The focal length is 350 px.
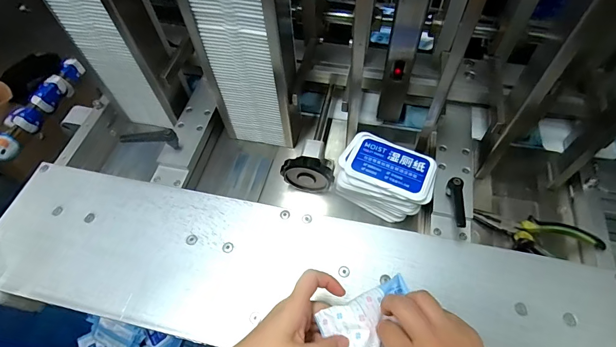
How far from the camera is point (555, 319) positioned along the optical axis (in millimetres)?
392

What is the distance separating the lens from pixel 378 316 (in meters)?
0.358

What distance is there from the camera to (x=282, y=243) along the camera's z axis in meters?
0.460

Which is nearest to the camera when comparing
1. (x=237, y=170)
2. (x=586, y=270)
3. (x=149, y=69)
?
(x=586, y=270)

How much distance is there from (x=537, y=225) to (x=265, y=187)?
38.3 cm

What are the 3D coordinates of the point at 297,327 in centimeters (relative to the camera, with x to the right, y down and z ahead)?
(-0.9, 13.9, 31.9)

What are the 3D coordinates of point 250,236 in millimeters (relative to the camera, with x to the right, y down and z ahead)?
(-75, 82, 463)

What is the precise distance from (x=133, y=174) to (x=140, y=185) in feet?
0.237

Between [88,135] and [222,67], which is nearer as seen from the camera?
[222,67]

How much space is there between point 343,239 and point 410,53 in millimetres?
264

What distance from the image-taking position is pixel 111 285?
43.3cm

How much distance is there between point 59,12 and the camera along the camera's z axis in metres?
0.446

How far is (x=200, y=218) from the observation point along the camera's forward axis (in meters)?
0.474

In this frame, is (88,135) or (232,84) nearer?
(232,84)

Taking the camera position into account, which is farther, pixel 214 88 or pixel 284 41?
pixel 214 88

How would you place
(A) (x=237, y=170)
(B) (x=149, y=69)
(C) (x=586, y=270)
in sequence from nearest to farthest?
(C) (x=586, y=270), (B) (x=149, y=69), (A) (x=237, y=170)

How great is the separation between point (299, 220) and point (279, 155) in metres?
0.146

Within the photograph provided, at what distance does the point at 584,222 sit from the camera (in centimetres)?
48.7

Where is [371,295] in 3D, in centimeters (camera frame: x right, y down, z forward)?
(6.7, 12.9, 37.2)

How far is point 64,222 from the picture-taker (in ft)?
1.574

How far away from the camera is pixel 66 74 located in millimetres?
1004

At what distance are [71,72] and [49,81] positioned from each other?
0.065m

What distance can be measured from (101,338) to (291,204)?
1.002 metres
